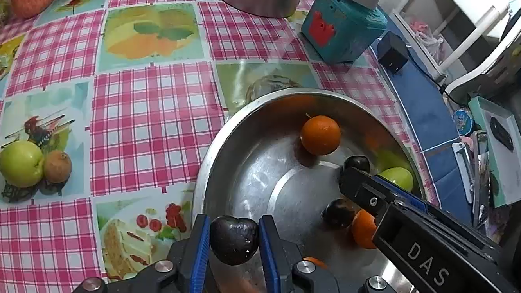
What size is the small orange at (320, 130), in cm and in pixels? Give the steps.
Real size: about 3.5 cm
Endpoints: (320, 115), (320, 155)
Size in the image = 155 - 115 = 40 px
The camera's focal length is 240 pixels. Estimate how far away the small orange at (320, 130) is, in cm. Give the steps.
Distance = focal length * real size / size in the image = 240 * 3.5 / 40 = 21.0 cm
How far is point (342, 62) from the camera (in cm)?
28.7
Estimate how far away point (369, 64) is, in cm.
30.2
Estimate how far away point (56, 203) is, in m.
0.159
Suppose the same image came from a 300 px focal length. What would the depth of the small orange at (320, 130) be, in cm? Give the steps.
Distance = focal length * real size / size in the image = 300 * 3.5 / 40 = 26.2 cm
